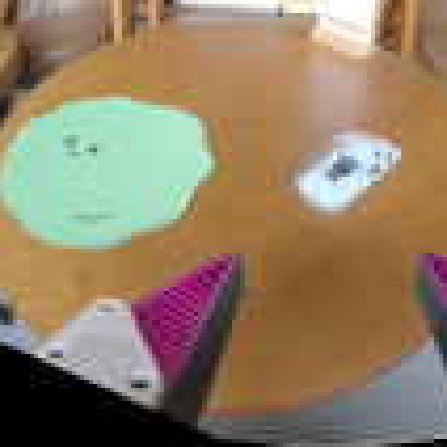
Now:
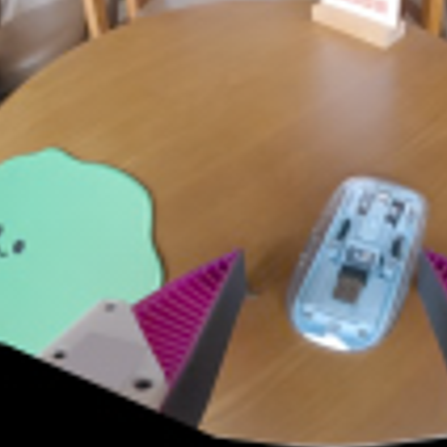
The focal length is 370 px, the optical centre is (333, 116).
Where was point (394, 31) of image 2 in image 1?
[368, 48]
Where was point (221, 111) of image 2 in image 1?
[249, 84]
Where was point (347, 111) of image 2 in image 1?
[333, 90]
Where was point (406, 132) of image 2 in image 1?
[371, 104]
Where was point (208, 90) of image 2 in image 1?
[239, 72]
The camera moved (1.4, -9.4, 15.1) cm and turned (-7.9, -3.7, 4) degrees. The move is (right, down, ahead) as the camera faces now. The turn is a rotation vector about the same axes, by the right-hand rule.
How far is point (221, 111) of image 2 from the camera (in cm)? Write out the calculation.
Match in image 1: (249, 84)
Lens distortion: small
With the camera's turn undone = (249, 84) rotated by (7.9, 3.7, -4) degrees = (269, 38)
Parallax in y = 38 - 111 = -73 px
Pixels from centre = 38 - 116 = -78 px
Depth = (focal length * move down - pixels from centre * move ahead) / parallax = (370 * (-9.4) - (-78) * 15.1) / (-73) = (-3478 - (-1177.8)) / (-73) = -2300.2 / (-73) = 31.5 cm
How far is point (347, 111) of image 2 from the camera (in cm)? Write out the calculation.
Match in image 1: (333, 90)
Lens distortion: small
With the camera's turn undone = (333, 90) rotated by (7.9, 3.7, -4) degrees = (354, 37)
Parallax in y = 37 - 111 = -74 px
Pixels from centre = 37 - 116 = -79 px
Depth = (focal length * move down - pixels from centre * move ahead) / parallax = (370 * (-9.4) - (-79) * 15.1) / (-74) = (-3478 - (-1192.9)) / (-74) = -2285.1 / (-74) = 30.9 cm
